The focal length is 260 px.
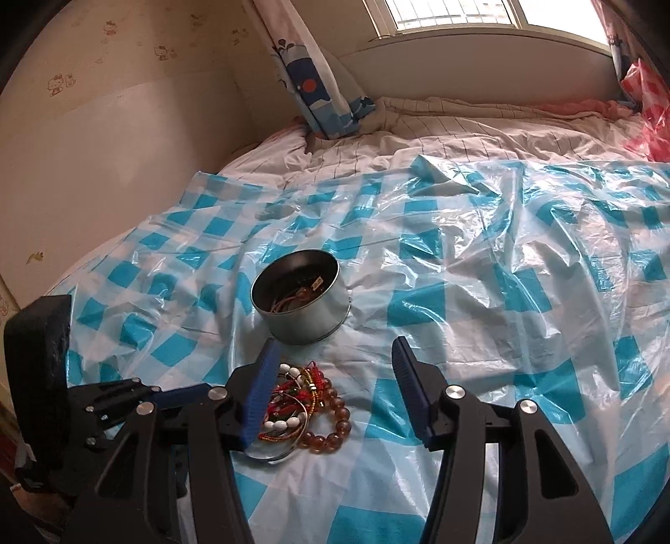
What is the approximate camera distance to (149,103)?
61.1 centimetres

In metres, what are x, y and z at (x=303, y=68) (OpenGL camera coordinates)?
(-0.124, 0.800, -0.713)

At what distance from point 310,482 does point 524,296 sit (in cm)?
23.1

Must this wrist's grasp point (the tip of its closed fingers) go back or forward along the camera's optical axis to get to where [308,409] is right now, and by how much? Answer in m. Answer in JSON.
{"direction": "forward", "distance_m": 0.054}

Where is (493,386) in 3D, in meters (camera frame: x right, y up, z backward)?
(0.118, -0.079, -0.156)

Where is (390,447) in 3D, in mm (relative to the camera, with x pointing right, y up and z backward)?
(37, -113, -145)

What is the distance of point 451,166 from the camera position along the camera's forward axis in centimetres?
45.7

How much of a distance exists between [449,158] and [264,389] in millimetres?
600

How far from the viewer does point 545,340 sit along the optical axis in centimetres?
15.6

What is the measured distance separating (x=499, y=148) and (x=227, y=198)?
728 millimetres

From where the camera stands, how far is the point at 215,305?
0.347 meters

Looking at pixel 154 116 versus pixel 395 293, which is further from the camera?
pixel 154 116

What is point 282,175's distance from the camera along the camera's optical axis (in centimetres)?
73.3

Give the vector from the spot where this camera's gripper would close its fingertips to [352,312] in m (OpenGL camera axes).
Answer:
(0.016, 0.004, -0.140)

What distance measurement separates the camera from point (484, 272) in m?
0.227

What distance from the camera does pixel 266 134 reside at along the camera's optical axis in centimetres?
113.6

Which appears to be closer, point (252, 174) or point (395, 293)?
point (395, 293)

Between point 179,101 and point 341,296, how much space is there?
1.123 m

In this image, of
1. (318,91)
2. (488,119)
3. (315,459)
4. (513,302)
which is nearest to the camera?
(315,459)

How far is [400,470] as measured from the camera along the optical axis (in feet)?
0.411

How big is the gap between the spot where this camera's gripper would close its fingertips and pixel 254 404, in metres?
0.058

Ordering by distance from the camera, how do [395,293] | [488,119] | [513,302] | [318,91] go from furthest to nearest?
[318,91] > [488,119] > [395,293] > [513,302]

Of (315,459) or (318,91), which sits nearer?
(315,459)

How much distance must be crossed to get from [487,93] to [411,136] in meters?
0.420

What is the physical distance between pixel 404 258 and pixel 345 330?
12.1 centimetres

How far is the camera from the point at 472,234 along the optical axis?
296 mm

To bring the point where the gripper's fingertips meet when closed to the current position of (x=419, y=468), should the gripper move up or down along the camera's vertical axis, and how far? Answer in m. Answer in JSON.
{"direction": "down", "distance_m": 0.080}
